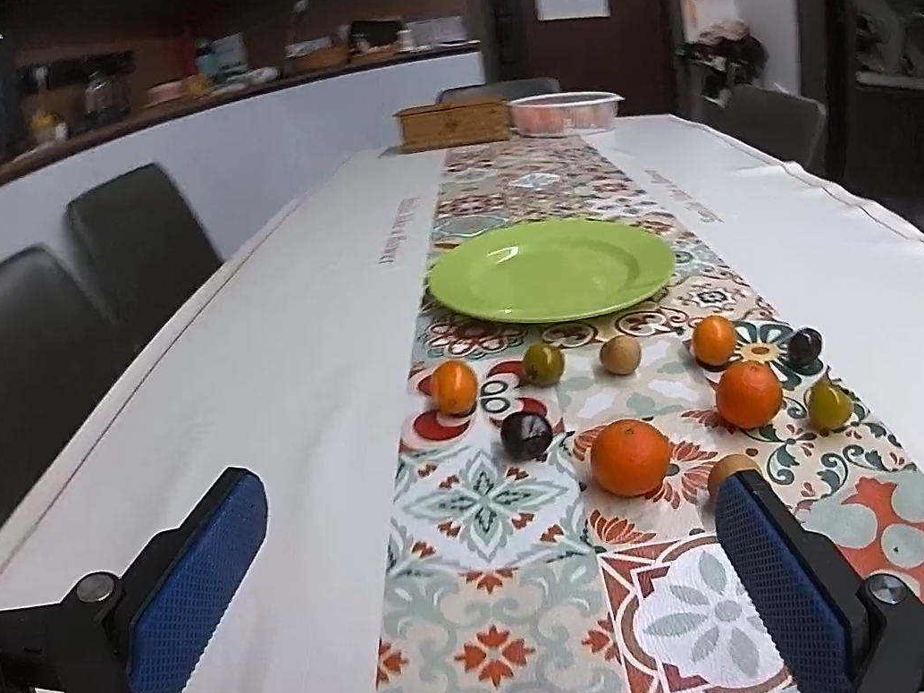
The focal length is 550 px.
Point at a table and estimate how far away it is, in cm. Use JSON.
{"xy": [265, 390], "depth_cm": 40.1}
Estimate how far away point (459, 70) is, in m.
2.063
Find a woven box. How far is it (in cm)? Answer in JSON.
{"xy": [450, 126], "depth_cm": 121.8}
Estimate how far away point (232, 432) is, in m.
0.355
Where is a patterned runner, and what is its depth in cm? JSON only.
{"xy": [498, 604], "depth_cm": 21.9}
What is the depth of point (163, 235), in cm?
110.5
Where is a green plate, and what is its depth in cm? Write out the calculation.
Location: (551, 269)
Edge pixels: (428, 276), (674, 265)
Size in the image = √((674 - 428)² + (276 - 265)²) = 246 px
True size ≈ 22.0 cm
Depth = focal length × true size / size in the image = 550 × 22.0 / 246 = 49.2 cm
